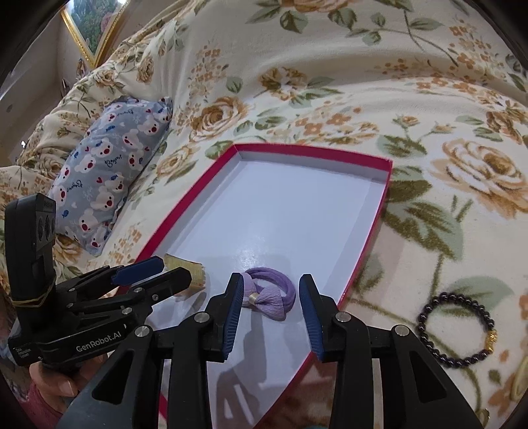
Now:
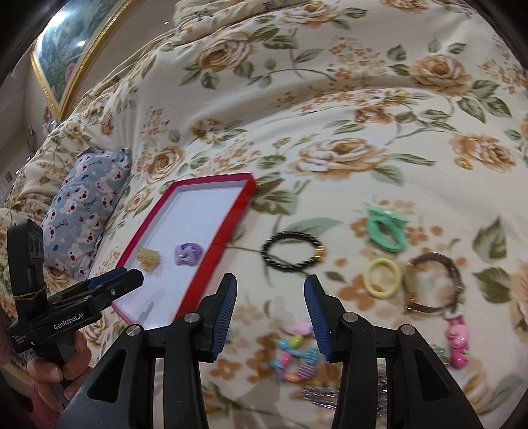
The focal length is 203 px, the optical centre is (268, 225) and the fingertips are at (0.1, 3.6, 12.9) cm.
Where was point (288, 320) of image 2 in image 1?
out of view
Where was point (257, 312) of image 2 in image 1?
out of view
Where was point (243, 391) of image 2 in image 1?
out of view
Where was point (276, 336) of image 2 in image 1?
out of view
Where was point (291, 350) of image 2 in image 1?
out of view
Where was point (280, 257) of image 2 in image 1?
[443, 341]
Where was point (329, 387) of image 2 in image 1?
out of view
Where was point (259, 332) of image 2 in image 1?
out of view
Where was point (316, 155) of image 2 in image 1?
[469, 161]
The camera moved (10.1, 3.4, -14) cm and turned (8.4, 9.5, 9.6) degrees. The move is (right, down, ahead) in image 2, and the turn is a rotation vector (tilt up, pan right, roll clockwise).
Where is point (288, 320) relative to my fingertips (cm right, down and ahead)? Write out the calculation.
Same point in image 1: out of view, so can't triangulate
Depth ~ 17.0 cm
Right of the camera ~ 1.9 cm
Down from the camera ~ 8.6 cm
From the fingertips = (right, down, depth) - fingertips = (1.9, 8.6, 17.0) - (0.1, 3.6, 12.9) = (1.8, 5.0, 4.1) cm
Between the fingers? no
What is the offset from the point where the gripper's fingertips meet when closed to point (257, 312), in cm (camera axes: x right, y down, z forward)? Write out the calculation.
Same point in image 1: out of view, so can't triangulate
Depth ~ 18.7 cm
Right of the camera ~ -1.1 cm
Down from the camera ~ 8.5 cm
From the fingertips = (right, down, depth) - fingertips = (-1.1, 8.5, 18.7) - (0.1, 3.6, 12.9) = (-1.2, 4.9, 5.8) cm
Between the fingers? no
